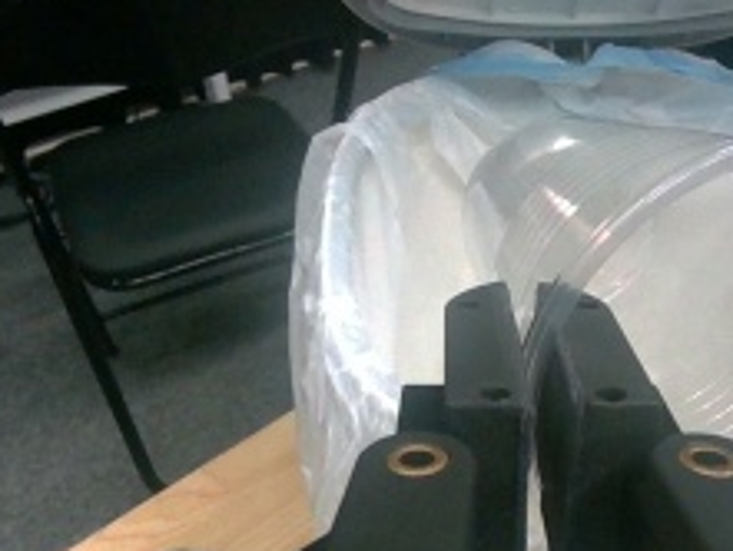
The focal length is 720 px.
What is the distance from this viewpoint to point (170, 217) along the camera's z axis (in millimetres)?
1013

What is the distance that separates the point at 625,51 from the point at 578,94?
0.079 feet

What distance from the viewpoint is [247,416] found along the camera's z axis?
4.340ft

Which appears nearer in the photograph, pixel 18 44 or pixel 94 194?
pixel 18 44

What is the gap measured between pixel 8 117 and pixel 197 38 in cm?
108.9

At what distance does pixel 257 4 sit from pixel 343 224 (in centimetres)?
65.2

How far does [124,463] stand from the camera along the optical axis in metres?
1.27

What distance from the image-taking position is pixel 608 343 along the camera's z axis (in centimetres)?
9.0

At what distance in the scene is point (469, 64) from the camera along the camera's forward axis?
0.29 meters

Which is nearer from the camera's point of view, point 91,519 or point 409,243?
point 409,243

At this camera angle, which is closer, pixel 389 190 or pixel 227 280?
pixel 389 190

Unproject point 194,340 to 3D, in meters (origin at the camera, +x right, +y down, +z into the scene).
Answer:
(-0.339, 0.132, 1.488)

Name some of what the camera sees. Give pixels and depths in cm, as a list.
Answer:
- black chair (164,174): 110.1 cm

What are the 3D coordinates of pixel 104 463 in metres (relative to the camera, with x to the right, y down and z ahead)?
(-0.445, 0.324, 1.277)

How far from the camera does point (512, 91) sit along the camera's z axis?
0.29m

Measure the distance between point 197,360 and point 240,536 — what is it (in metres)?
1.06

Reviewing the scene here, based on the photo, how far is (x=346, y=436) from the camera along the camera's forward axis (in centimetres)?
16.7

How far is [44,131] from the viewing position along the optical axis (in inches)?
76.15
